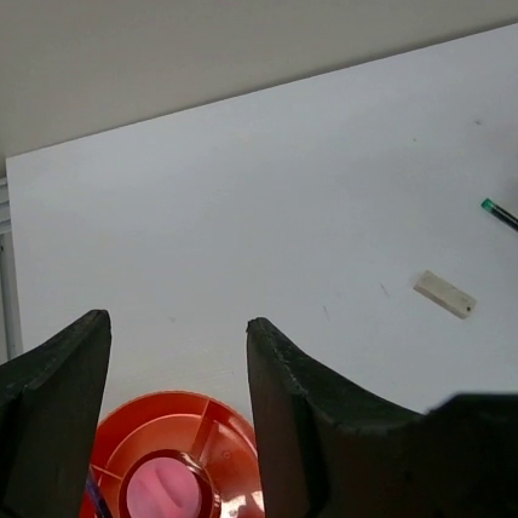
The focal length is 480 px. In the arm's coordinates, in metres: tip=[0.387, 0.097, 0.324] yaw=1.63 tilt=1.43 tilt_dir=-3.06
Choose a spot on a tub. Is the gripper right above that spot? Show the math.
Tub: pixel (229, 471)
Where the gripper would land: (226, 465)
Gap right in the image ≈ 0.002 m
Gap up in the image ≈ -0.004 m
Image right, in the arm's axes = (cos(yaw), sin(yaw)) = (cos(1.63), sin(1.63)) = (-0.059, 0.998)
Image up, in the arm's axes = (-sin(yaw), cos(yaw)) = (-0.998, -0.059)
Move = gap right × image right + gap up × image up = 0.002 × (-0.059, 0.998) + (-0.004) × (-0.998, -0.059) = (0.004, 0.002) m
Goal = tip + move = (0.387, 0.097) + (0.004, 0.002) = (0.391, 0.099) m
Distance to move = √(0.004² + 0.002²) = 0.004 m
Lined up (within 0.02 m)? 0.004 < 0.02, so yes
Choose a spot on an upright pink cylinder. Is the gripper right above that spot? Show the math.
Upright pink cylinder: pixel (165, 501)
Where the gripper would land: (226, 465)
Gap right in the image ≈ -0.027 m
Gap up in the image ≈ -0.036 m
Image right, in the arm's axes = (cos(yaw), sin(yaw)) = (cos(1.63), sin(1.63)) = (-0.059, 0.998)
Image up, in the arm's axes = (-sin(yaw), cos(yaw)) = (-0.998, -0.059)
Move = gap right × image right + gap up × image up = -0.027 × (-0.059, 0.998) + (-0.036) × (-0.998, -0.059) = (0.038, -0.025) m
Goal = tip + move = (0.387, 0.097) + (0.038, -0.025) = (0.425, 0.072) m
Distance to move = √(0.038² + (-0.025)²) = 0.045 m
Lined up (within 0.02 m)? 0.045 ≥ 0.02, so no
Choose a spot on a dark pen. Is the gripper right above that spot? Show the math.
Dark pen: pixel (101, 514)
Where the gripper would land: (226, 465)
Gap right in the image ≈ -0.086 m
Gap up in the image ≈ -0.039 m
Image right, in the arm's axes = (cos(yaw), sin(yaw)) = (cos(1.63), sin(1.63)) = (-0.059, 0.998)
Image up, in the arm's axes = (-sin(yaw), cos(yaw)) = (-0.998, -0.059)
Move = gap right × image right + gap up × image up = -0.086 × (-0.059, 0.998) + (-0.039) × (-0.998, -0.059) = (0.044, -0.084) m
Goal = tip + move = (0.387, 0.097) + (0.044, -0.084) = (0.431, 0.013) m
Distance to move = √(0.044² + (-0.084)²) = 0.095 m
Lined up (within 0.02 m)? 0.095 ≥ 0.02, so no
